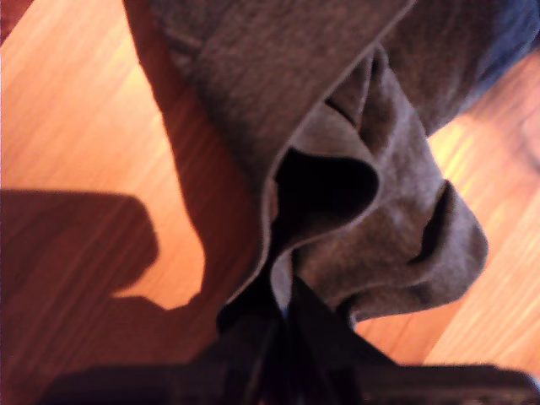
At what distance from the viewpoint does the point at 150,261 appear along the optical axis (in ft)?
0.417

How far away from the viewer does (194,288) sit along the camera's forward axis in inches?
5.21

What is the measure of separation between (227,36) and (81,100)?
4.8cm

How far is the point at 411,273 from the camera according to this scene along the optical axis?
0.449 ft

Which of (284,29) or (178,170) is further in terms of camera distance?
(178,170)

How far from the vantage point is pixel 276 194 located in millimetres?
119

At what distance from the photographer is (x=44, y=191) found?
0.379ft

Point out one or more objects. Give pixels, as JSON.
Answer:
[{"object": "underwear", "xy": [380, 211]}]

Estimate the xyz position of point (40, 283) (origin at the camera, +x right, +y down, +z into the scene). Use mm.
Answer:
(-74, 23, 119)

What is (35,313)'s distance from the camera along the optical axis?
12.0 centimetres

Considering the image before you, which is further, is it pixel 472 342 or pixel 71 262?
pixel 472 342

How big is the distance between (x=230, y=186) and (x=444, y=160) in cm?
8.6

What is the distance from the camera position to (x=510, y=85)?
0.507 feet

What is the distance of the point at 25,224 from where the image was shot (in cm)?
11.5

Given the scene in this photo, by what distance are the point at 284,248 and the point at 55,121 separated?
7.7cm

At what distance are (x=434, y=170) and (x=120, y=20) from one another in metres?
0.112

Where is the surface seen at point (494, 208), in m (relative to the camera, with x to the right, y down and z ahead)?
(0.091, -0.001, 0.163)

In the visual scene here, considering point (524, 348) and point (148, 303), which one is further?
point (524, 348)
